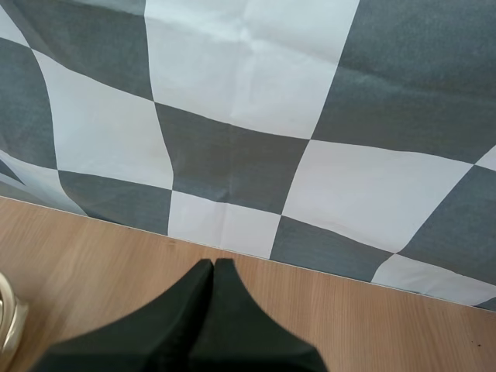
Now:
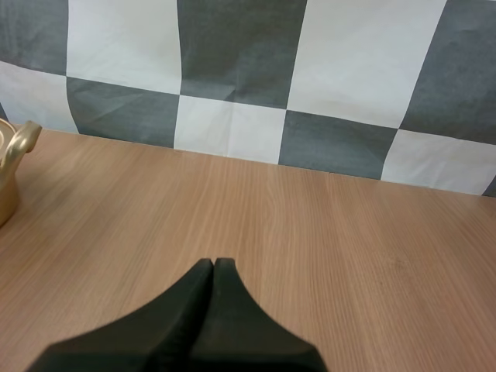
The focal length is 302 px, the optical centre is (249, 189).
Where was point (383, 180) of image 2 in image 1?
[373, 282]
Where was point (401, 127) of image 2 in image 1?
[398, 253]
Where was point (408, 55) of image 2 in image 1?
[416, 204]
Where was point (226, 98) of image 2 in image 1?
[219, 198]
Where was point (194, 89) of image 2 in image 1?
[187, 187]
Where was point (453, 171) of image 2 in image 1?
[447, 287]
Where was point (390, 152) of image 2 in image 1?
[384, 265]
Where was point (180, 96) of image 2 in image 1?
[173, 191]
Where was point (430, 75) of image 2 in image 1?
[437, 224]
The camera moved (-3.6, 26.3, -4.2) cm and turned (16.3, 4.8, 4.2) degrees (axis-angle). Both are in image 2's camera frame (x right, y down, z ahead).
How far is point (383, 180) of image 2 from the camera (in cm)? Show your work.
Match in image 1: (373, 282)
Lens distortion: small
Corrected for the turn = (373, 282) rotated by (-16.3, -4.8, -4.2) degrees = (369, 373)
Shift in y = 373 − 180 = 193 px
Pixels from centre = 373 − 189 = 184 px
Depth = (focal length × move down − pixels from centre × move ahead) ÷ shift = (302 × 26.3 − 184 × (-4.2)) ÷ 193 = (7942.6 − (-772.8)) ÷ 193 = 8715.4 ÷ 193 = 45.2 cm
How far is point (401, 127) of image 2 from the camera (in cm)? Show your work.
Match in image 1: (398, 253)
Lens distortion: small
Corrected for the turn = (398, 253) rotated by (-16.3, -4.8, -4.2) degrees = (389, 335)
Shift in y = 335 − 127 = 208 px
Pixels from centre = 335 − 189 = 146 px
Depth = (focal length × move down − pixels from centre × move ahead) ÷ shift = (302 × 26.3 − 146 × (-4.2)) ÷ 208 = (7942.6 − (-613.2)) ÷ 208 = 8555.8 ÷ 208 = 41.1 cm
